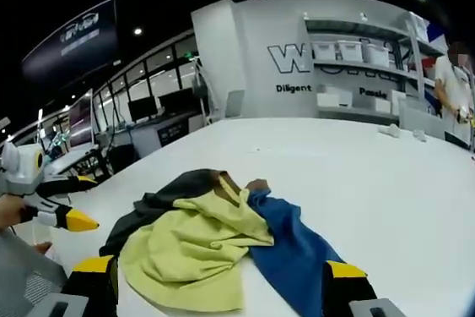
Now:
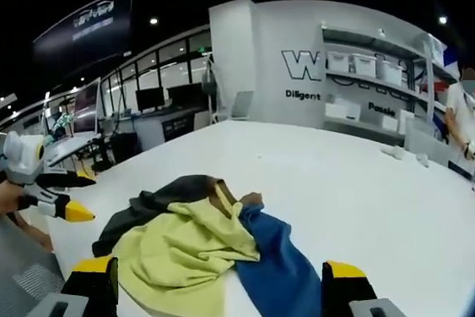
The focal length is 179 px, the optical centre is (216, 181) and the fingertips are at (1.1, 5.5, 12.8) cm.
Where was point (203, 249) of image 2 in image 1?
[215, 239]
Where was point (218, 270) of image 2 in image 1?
[232, 259]
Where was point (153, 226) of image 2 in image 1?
[160, 224]
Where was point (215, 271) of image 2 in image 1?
[230, 260]
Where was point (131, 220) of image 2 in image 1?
[136, 221]
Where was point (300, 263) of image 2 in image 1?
[315, 242]
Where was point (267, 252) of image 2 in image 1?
[280, 235]
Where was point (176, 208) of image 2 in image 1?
[182, 204]
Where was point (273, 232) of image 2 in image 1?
[283, 214]
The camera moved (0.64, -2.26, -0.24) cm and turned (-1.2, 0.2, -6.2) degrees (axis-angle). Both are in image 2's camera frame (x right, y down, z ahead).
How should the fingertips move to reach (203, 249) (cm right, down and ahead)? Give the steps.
In image 1: (215, 239)
Lens distortion: too large to triangulate
Estimated depth ≈ 23.2 cm
Right of the camera ≈ -1.8 cm
Down from the camera ≈ 9.4 cm
From the fingertips = (right, down, depth) - fingertips = (-1.8, 9.4, 23.2) - (1.1, 5.5, 12.8) = (-2.9, 3.9, 10.4) cm
Between the fingers? no
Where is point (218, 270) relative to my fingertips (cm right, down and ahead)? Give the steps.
In image 1: (232, 259)
Lens distortion: too large to triangulate
Estimated depth ≈ 20.8 cm
Right of the camera ≈ 0.2 cm
Down from the camera ≈ 11.5 cm
From the fingertips = (right, down, depth) - fingertips = (0.2, 11.5, 20.8) - (1.1, 5.5, 12.8) = (-0.9, 6.0, 8.0) cm
Between the fingers? no
